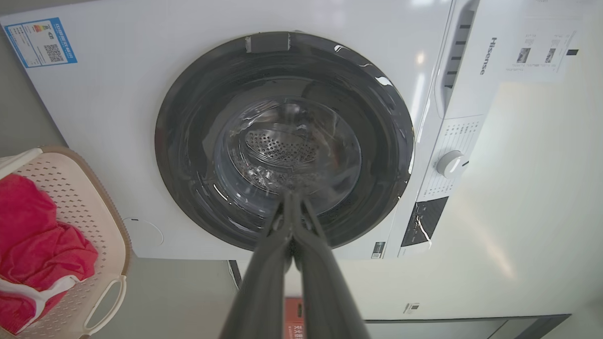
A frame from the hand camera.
Q1. Tell me how far into the scene pixel [370, 129] sits, measured from the camera. In metres, please.
A1. About 0.432 m.

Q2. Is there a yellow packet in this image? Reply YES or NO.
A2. NO.

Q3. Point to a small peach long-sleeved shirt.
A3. Small peach long-sleeved shirt not found.

Q4. Locate the basket with one point.
A4. [84, 204]

Q5. Where in the image do you see the washing machine, and how far from the camera (in metres)?
A5. [126, 91], 0.400 m

